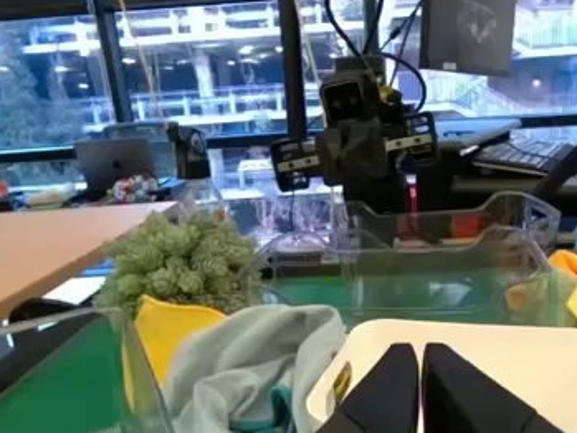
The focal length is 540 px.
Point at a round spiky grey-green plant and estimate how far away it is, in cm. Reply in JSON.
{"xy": [179, 261], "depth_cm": 47.8}
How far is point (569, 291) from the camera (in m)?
0.43
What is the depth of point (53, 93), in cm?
329.9
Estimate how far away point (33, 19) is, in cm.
316.3
